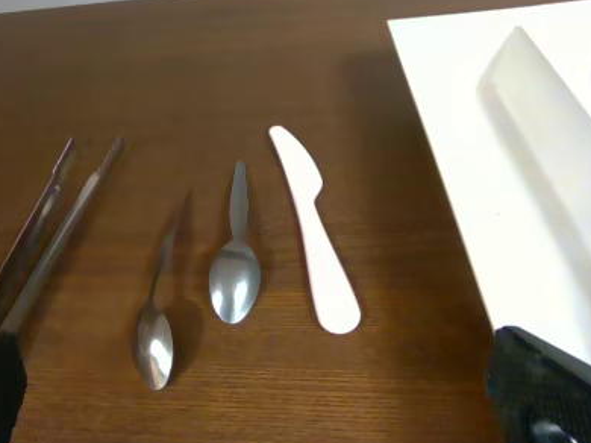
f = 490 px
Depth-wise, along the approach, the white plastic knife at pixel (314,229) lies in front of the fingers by 7.3 inches.
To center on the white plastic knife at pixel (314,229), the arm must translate right.
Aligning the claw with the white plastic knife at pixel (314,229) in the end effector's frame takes 1.3 inches to the right and 3.4 inches down.
